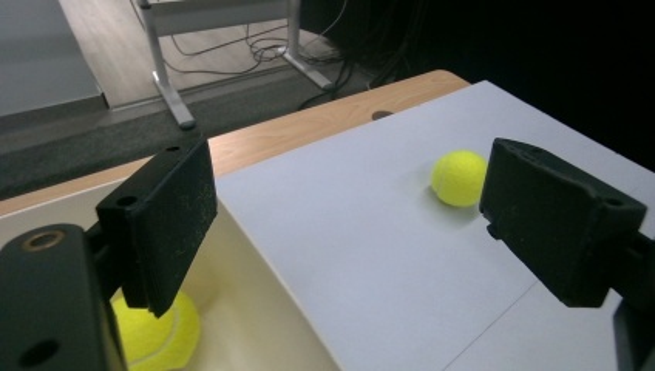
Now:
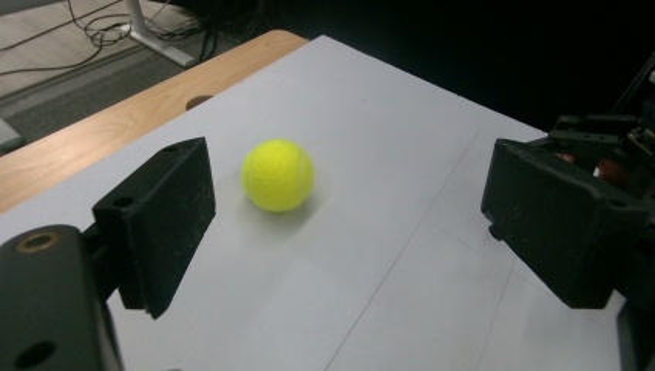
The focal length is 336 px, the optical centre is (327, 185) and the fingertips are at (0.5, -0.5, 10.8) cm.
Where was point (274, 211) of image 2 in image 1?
[453, 204]
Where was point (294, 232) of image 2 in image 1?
[466, 224]
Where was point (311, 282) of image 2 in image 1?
[478, 263]
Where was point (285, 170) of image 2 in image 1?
[475, 173]
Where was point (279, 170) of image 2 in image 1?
[471, 172]
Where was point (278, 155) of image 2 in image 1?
[471, 161]
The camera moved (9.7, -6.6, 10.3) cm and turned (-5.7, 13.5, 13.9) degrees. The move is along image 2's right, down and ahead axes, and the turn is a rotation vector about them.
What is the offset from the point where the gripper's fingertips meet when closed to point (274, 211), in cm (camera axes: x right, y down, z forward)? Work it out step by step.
Match in image 1: (453, 204)
Lens distortion: small
Corrected for the turn = (453, 204) rotated by (5.7, -13.5, -13.9) degrees = (366, 151)
Parallax in x = 366 - 274 = 92 px
Pixels from centre = 366 - 327 = 39 px
Depth = (focal length * move right - pixels from centre * move ahead) / parallax = (336 * 9.7 - 39 * 10.3) / 92 = (3259.2 - 401.7) / 92 = 2857.5 / 92 = 31.1 cm
Right of the camera = (x - centre x) * depth / focal length = (274 - 327) * 31.1 / 336 = -4.9 cm
Down from the camera = (y - centre y) * depth / focal length = (211 - 185) * 31.1 / 336 = 2.4 cm
Offset = (right, down, depth) - fingertips = (-4.9, 2.4, 31.1) - (0.5, -0.5, 10.8) = (-5.4, 2.9, 20.3) cm
Is that point where the fingertips would close? no
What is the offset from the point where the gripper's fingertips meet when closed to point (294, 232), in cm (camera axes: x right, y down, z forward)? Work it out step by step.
Match in image 1: (466, 224)
Lens distortion: small
Corrected for the turn = (466, 224) rotated by (5.7, -13.5, -13.9) degrees = (381, 166)
Parallax in x = 381 - 294 = 87 px
Pixels from centre = 381 - 327 = 54 px
Depth = (focal length * move right - pixels from centre * move ahead) / parallax = (336 * 9.7 - 54 * 10.3) / 87 = (3259.2 - 556.2) / 87 = 2703 / 87 = 31.1 cm
Right of the camera = (x - centre x) * depth / focal length = (294 - 327) * 31.1 / 336 = -3.1 cm
Down from the camera = (y - centre y) * depth / focal length = (232 - 185) * 31.1 / 336 = 4.4 cm
Offset = (right, down, depth) - fingertips = (-3.1, 4.4, 31.1) - (0.5, -0.5, 10.8) = (-3.6, 4.9, 20.3) cm
Is that point where the fingertips would close? no
